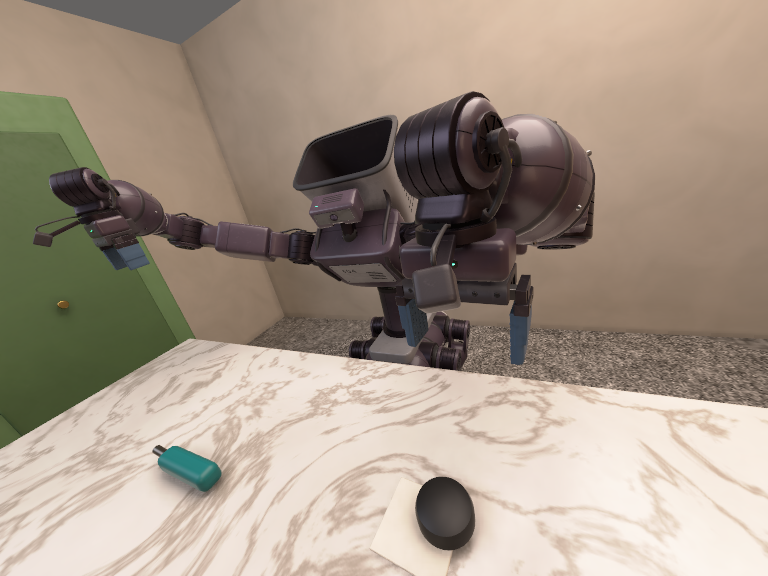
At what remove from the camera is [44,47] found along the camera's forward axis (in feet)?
5.26

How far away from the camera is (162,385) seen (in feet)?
3.04

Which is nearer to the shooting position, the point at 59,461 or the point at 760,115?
the point at 59,461

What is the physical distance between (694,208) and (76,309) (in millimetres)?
3042

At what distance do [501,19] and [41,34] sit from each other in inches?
100.49

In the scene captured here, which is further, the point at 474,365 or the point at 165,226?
the point at 474,365

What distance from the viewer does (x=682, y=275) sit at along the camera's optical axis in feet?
5.11

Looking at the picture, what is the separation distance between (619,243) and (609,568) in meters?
1.77

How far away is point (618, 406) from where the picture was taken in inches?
20.82

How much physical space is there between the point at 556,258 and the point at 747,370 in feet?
3.26

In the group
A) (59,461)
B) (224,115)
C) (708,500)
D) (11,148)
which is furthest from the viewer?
(224,115)

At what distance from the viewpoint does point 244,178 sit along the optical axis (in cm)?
255.0

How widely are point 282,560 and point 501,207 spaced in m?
0.56

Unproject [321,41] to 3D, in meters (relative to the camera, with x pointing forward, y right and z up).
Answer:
(1.805, -0.403, 1.588)

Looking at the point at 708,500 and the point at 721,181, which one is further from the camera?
the point at 721,181

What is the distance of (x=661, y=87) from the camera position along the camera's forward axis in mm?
1298

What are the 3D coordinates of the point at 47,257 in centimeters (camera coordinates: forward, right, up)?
(121.7, -146.2, 13.2)

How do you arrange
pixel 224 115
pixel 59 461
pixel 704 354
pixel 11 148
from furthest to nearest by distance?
pixel 224 115 → pixel 704 354 → pixel 11 148 → pixel 59 461

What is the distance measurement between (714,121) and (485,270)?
6.300 feet

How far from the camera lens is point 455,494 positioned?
412 millimetres

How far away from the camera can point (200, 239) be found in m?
0.93

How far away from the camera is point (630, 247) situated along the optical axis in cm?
160.0

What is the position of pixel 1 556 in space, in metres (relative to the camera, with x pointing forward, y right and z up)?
(0.507, -0.692, -0.486)
